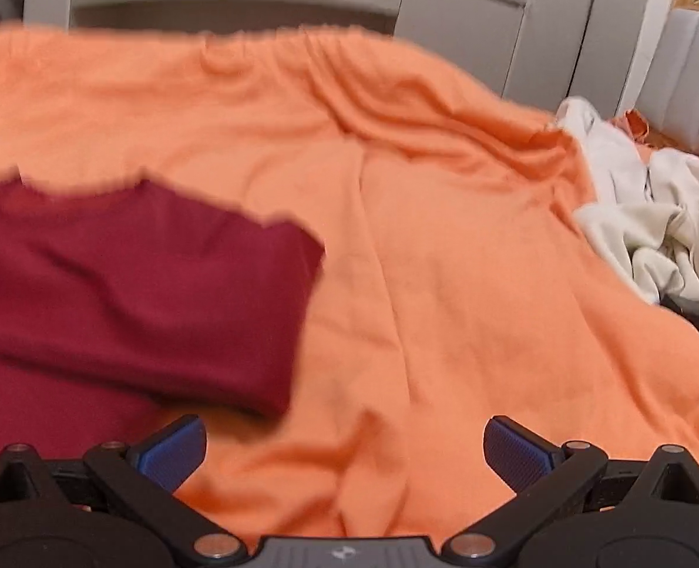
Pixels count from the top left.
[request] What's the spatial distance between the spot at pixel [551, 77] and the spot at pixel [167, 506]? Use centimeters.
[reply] approx 186.3 cm
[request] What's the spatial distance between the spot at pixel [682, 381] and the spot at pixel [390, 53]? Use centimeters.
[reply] approx 65.1 cm
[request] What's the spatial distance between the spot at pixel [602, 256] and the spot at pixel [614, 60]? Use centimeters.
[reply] approx 160.6 cm
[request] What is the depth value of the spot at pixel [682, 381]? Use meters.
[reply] It's about 0.241 m away.
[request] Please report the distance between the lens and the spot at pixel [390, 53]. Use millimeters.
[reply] The depth is 668 mm.
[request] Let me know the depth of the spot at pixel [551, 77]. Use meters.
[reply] The spot at pixel [551, 77] sits about 1.477 m away.
